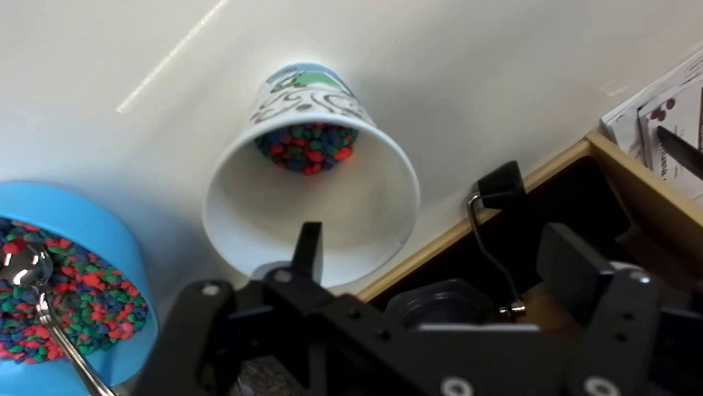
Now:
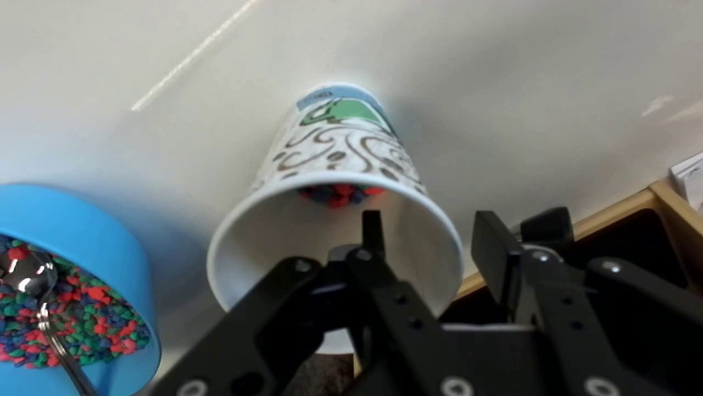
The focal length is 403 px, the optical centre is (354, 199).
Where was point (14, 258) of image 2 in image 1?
[8, 252]
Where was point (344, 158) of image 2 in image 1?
[310, 107]
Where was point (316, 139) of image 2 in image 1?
[285, 99]
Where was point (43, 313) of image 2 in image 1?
[42, 306]
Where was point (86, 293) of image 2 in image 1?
[82, 282]
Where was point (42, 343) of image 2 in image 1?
[41, 337]
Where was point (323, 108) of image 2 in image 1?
[289, 78]
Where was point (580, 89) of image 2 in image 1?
[515, 53]
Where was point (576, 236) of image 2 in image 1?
[527, 188]
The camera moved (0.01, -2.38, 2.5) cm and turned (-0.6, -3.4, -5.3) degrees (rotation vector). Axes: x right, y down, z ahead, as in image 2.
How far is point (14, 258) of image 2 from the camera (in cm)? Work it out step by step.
In image 1: (8, 252)
Lens distortion: small
With the camera's turn undone = (8, 252) rotated by (0.6, 3.4, 5.3) degrees = (45, 216)
Shift in y = 216 - 258 = -42 px
Pixels from centre = 216 - 199 = 17 px
Depth = (focal length * move down - pixels from centre * move ahead) / shift = (403 * (-2.38) - 17 * 2.5) / (-42) = (-959.14 - 42.5) / (-42) = -1001.64 / (-42) = 23.8 cm
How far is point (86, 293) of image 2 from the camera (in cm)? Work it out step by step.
In image 1: (82, 282)
Lens distortion: small
With the camera's turn undone = (82, 282) rotated by (0.6, 3.4, 5.3) degrees = (110, 251)
Shift in y = 251 - 293 = -42 px
Pixels from centre = 251 - 199 = 52 px
Depth = (focal length * move down - pixels from centre * move ahead) / shift = (403 * (-2.38) - 52 * 2.5) / (-42) = (-959.14 - 130) / (-42) = -1089.14 / (-42) = 25.9 cm
